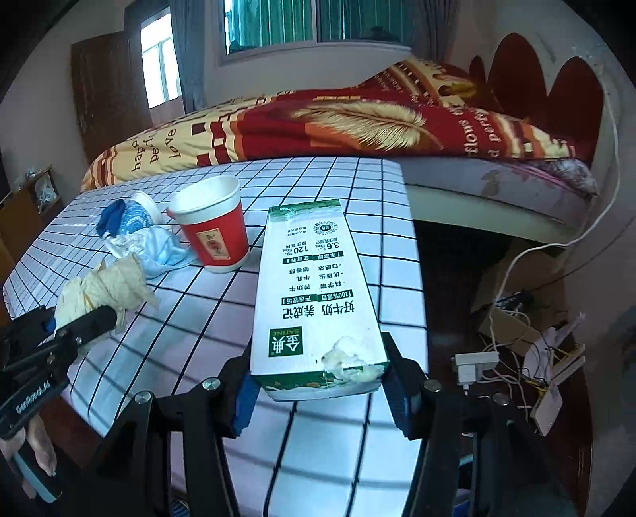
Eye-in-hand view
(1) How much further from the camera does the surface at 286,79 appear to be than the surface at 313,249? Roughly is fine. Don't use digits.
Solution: one hundred thirty-four centimetres
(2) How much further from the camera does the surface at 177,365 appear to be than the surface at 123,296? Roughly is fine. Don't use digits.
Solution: three centimetres
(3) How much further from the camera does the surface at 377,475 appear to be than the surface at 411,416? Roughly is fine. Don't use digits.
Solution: four centimetres
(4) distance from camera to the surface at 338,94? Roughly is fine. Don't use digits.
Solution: seventy-two centimetres
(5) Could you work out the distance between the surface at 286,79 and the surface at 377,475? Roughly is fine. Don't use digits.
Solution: two hundred seventeen centimetres
